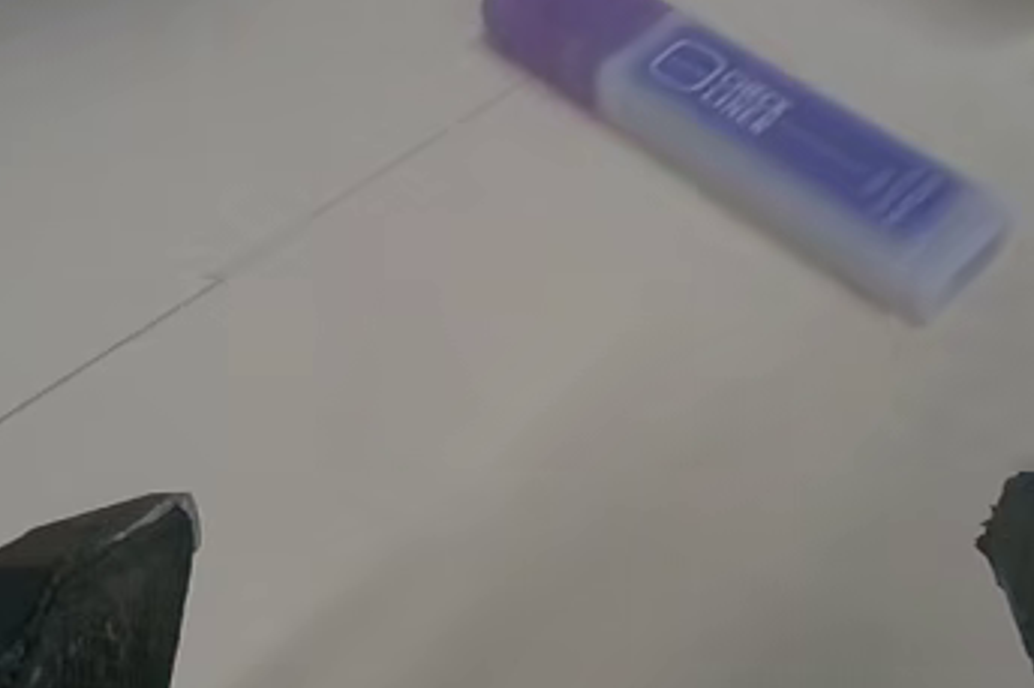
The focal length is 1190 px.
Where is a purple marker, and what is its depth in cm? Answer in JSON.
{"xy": [746, 133], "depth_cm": 22.0}
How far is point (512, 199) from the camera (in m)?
0.232
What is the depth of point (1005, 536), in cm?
10.1
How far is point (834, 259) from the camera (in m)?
0.212
